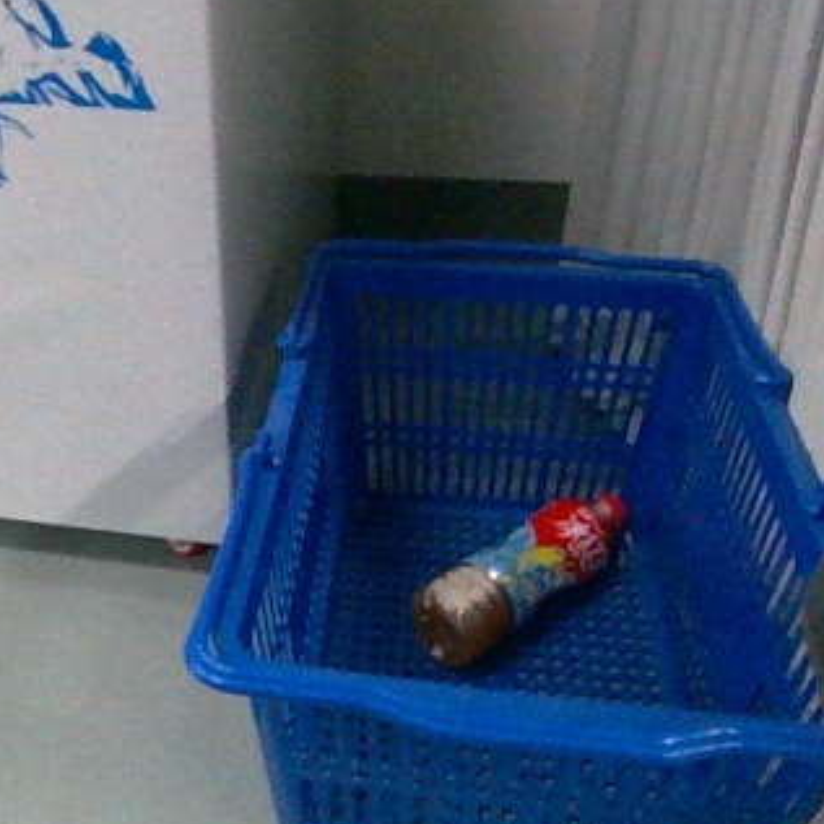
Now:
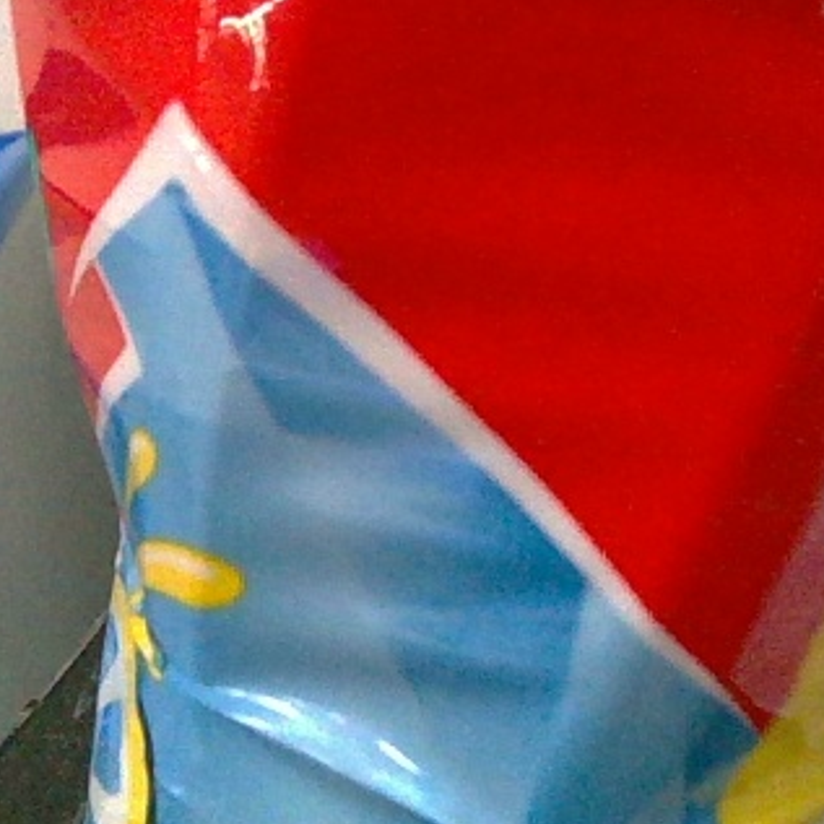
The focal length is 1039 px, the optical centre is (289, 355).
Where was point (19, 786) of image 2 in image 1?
on the gripper
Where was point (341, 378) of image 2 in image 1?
out of view
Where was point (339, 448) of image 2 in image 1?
out of view
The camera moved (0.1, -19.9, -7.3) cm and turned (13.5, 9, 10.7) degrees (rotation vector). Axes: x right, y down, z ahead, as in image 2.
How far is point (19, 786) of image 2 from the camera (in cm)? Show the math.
Same point in image 1: it moves with the camera, so can't triangulate
Estimated depth ~ 6.8 cm
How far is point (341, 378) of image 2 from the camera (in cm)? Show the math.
Same point in image 1: out of view, so can't triangulate
Estimated depth ~ 6.0 cm
